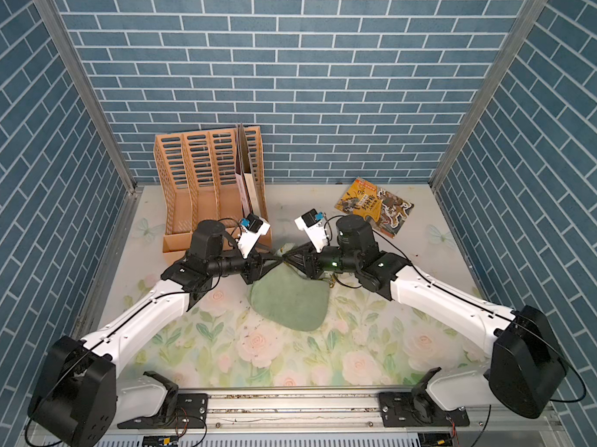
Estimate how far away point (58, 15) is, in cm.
80.6
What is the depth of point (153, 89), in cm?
95.9
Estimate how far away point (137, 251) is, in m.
1.050
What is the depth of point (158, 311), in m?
0.522
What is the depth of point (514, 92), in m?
0.881
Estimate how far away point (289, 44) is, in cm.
86.8
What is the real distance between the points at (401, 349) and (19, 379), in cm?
92.1
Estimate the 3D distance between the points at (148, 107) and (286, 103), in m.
0.439
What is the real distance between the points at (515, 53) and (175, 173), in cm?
107.2
